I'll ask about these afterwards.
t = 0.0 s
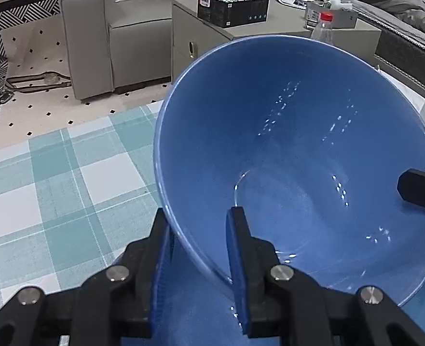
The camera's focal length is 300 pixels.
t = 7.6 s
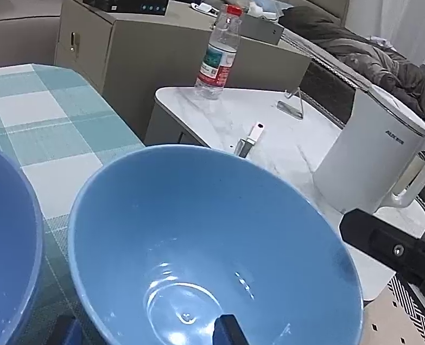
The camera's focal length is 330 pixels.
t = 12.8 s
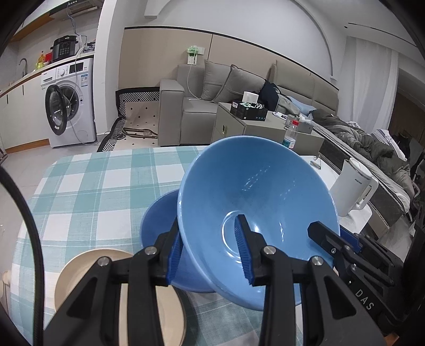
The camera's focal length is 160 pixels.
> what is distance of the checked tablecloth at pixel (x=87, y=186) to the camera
335 millimetres.
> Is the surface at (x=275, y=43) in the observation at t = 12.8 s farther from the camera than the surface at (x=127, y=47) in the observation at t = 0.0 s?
Yes.
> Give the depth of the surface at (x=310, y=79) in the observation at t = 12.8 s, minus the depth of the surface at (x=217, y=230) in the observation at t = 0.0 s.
1802 millimetres.
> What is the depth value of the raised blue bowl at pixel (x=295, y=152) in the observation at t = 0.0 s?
212 millimetres.
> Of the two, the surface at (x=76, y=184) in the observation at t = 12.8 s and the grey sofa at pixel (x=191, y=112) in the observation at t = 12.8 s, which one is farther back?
The grey sofa at pixel (x=191, y=112) in the observation at t = 12.8 s.
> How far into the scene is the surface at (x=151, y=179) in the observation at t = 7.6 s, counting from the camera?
210 millimetres.
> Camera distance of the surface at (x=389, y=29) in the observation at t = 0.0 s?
1224 millimetres.
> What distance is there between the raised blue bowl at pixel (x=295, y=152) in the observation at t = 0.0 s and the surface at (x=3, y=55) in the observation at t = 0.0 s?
2014 millimetres.
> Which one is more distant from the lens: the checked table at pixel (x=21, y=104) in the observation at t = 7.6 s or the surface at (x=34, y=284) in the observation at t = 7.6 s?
The checked table at pixel (x=21, y=104) in the observation at t = 7.6 s.
